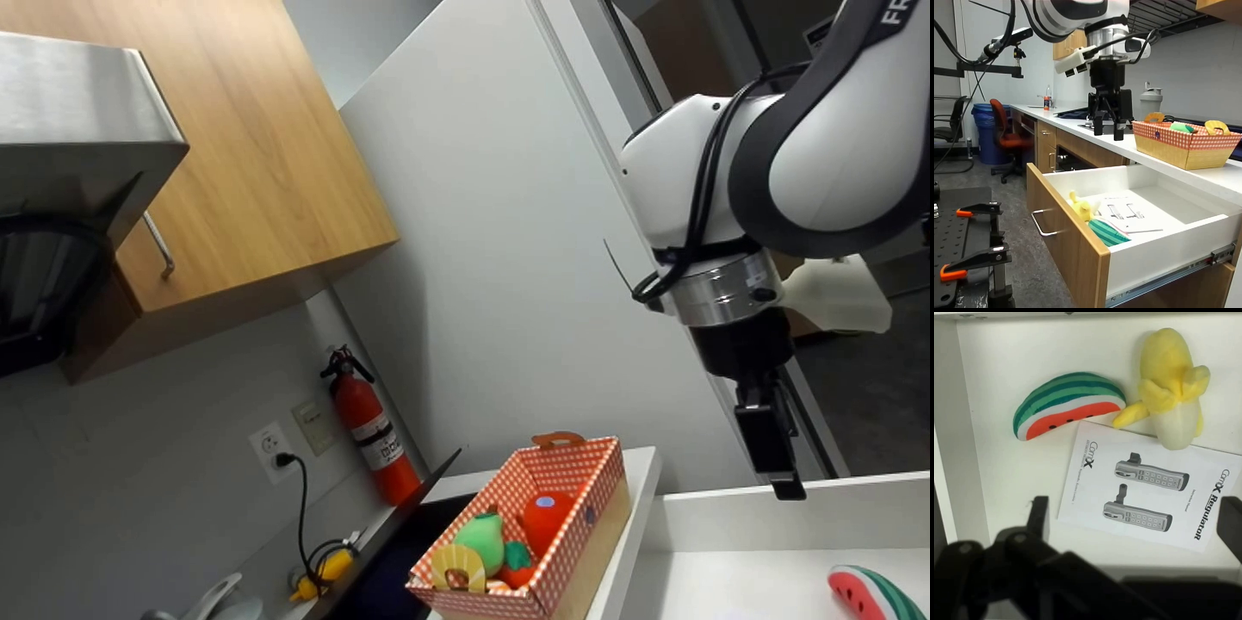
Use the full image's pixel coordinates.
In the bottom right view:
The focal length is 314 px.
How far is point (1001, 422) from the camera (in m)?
0.398
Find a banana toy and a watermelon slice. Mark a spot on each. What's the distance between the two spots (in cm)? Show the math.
Banana toy: pixel (1168, 389), depth ≈ 31.8 cm
Watermelon slice: pixel (1071, 403), depth ≈ 33.0 cm
Gap in the image plane ≈ 10.0 cm
Depth gap = 33.0 - 31.8 = 1.2 cm
Total distance = √(gap in the image plane² + depth gap²) = √(10.0² + 1.2²) = 10.1 cm
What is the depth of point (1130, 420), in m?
0.359
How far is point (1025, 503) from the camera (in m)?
0.445
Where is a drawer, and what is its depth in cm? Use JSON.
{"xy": [1019, 482], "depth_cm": 43.2}
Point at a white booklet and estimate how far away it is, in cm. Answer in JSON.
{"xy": [1152, 487], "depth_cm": 41.8}
